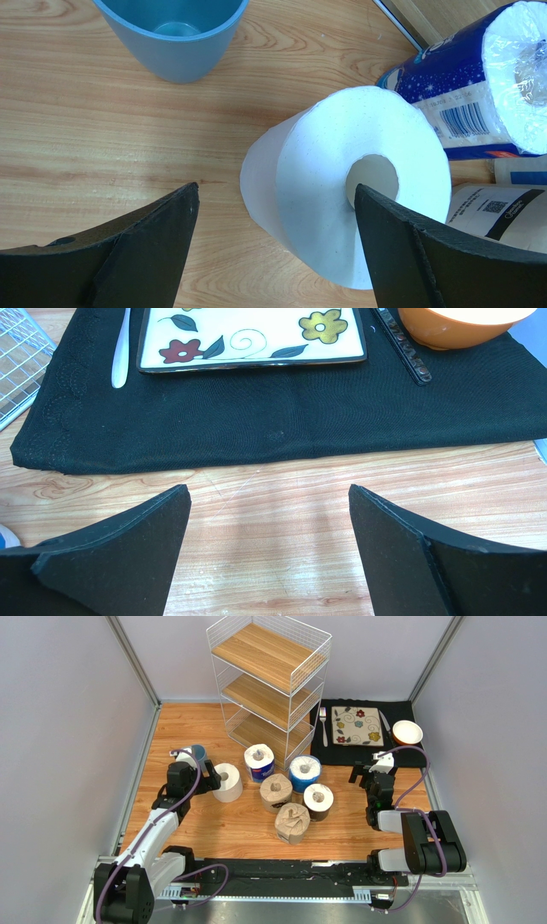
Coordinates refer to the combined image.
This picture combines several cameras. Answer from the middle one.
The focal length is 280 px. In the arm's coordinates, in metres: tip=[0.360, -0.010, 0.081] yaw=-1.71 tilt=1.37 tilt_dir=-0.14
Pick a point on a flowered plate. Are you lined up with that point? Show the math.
Flowered plate: pixel (250, 337)
Spot straight below the gripper: (270, 525)
Gap right in the picture: about -0.019 m
Gap up in the picture: about 0.182 m
Picture right, in the arm's axes = (cos(yaw), sin(yaw)) = (cos(-1.71), sin(-1.71)) = (-0.139, -0.990)
Picture up, in the arm's axes = (-sin(yaw), cos(yaw)) = (0.990, -0.139)
Move = gap right * picture right + gap up * picture up = -0.019 * (-0.139, -0.990) + 0.182 * (0.990, -0.139) = (0.183, -0.006) m
Target = tip + move = (0.360, -0.010) + (0.183, -0.006) = (0.543, -0.016) m
Length of the move = sqrt(0.183^2 + (-0.006)^2) = 0.183 m
Lined up (within 0.02 m)? 0.183 >= 0.02, so no
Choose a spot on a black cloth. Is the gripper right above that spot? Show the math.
Black cloth: pixel (288, 430)
Spot straight below the gripper: (270, 525)
Gap right in the picture: about 0.016 m
Gap up in the picture: about 0.076 m
Picture right, in the arm's axes = (cos(yaw), sin(yaw)) = (cos(-1.71), sin(-1.71)) = (-0.139, -0.990)
Picture up, in the arm's axes = (-sin(yaw), cos(yaw)) = (0.990, -0.139)
Move = gap right * picture right + gap up * picture up = 0.016 * (-0.139, -0.990) + 0.076 * (0.990, -0.139) = (0.073, -0.026) m
Target = tip + move = (0.360, -0.010) + (0.073, -0.026) = (0.433, -0.036) m
Length of the move = sqrt(0.073^2 + (-0.026)^2) = 0.077 m
Lined up (within 0.02 m)? 0.077 >= 0.02, so no
